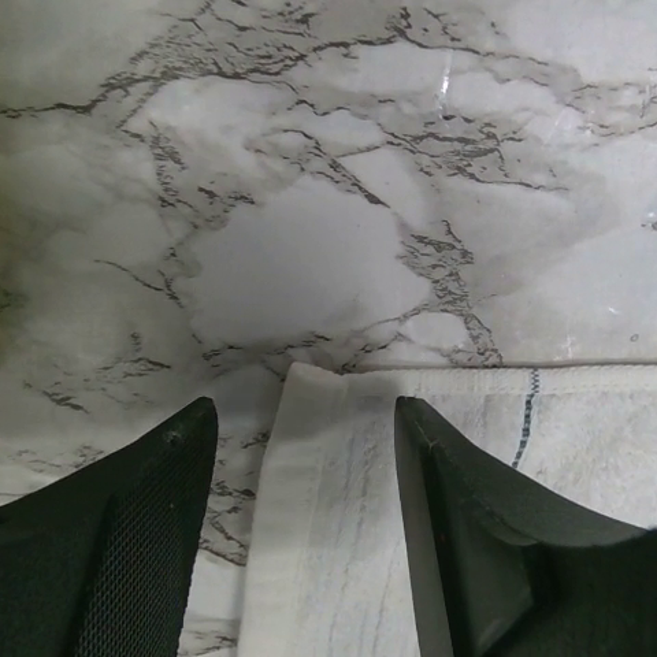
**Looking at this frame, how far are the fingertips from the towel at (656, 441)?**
107 mm

